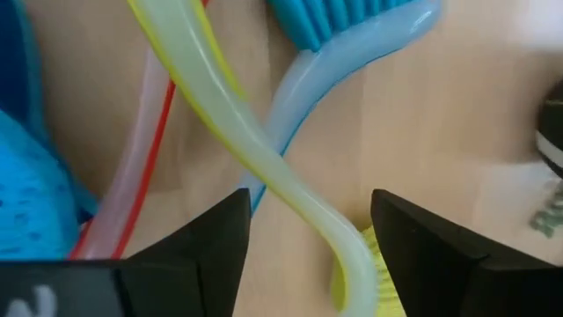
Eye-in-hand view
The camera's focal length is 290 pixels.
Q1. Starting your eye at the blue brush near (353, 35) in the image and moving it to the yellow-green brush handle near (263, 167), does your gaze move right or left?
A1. left

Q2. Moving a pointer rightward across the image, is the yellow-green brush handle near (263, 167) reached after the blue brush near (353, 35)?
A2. no

